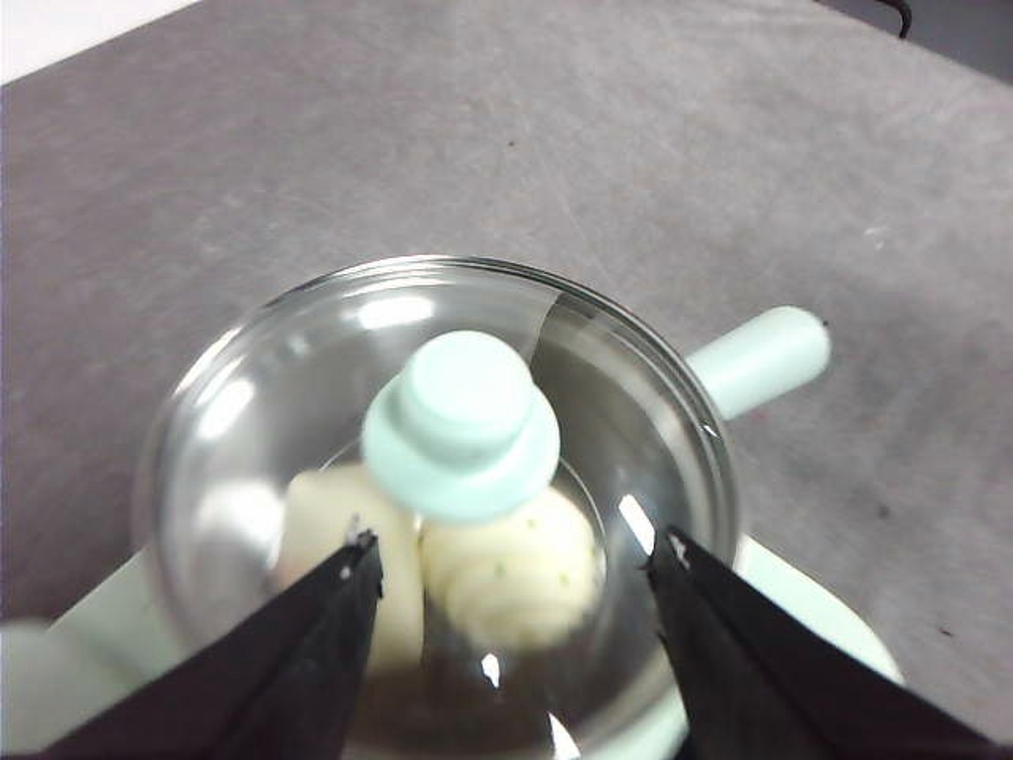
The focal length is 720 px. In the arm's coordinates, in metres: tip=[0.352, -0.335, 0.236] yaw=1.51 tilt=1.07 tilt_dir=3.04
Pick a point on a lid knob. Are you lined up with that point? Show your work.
Lid knob: pixel (459, 431)
Where the gripper would land if it went straight down: (505, 708)
Error right in the image ≈ -0.013 m
Error up in the image ≈ 0.036 m
Image right, in the arm's axes = (cos(yaw), sin(yaw)) = (cos(1.51), sin(1.51)) = (0.061, 0.998)
Image up, in the arm's axes = (-sin(yaw), cos(yaw)) = (-0.998, 0.061)
Move = error right · image right + error up · image up = -0.013 · (0.061, 0.998) + 0.036 · (-0.998, 0.061) = (-0.037, -0.011) m
New position = tip + move = (0.352, -0.335) + (-0.037, -0.011) = (0.315, -0.346) m
Distance to move = √((-0.037)² + (-0.011)²) = 0.039 m
Lined up (within 0.02 m)? 0.039 ≥ 0.02, so no
